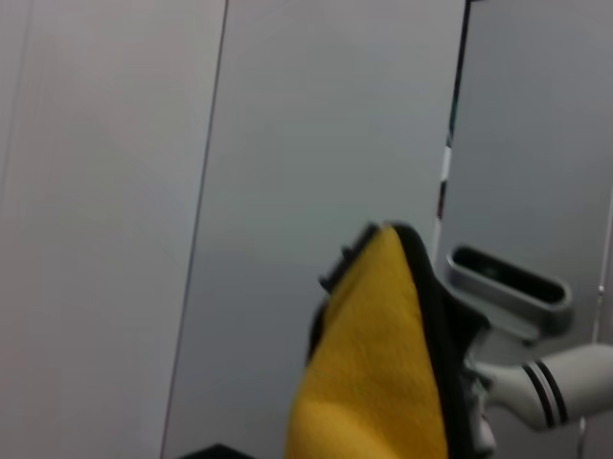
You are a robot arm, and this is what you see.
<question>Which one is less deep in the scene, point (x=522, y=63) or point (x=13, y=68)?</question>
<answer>point (x=13, y=68)</answer>
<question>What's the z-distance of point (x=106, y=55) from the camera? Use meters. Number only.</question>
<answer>0.717</answer>
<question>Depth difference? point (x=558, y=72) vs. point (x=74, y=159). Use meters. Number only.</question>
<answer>0.693</answer>
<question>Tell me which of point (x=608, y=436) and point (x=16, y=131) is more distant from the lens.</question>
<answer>point (x=608, y=436)</answer>
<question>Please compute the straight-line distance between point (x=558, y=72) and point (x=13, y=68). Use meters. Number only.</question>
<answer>1.203</answer>
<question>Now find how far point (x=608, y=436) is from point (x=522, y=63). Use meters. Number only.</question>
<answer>0.856</answer>
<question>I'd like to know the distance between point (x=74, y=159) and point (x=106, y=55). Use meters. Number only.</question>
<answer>0.137</answer>
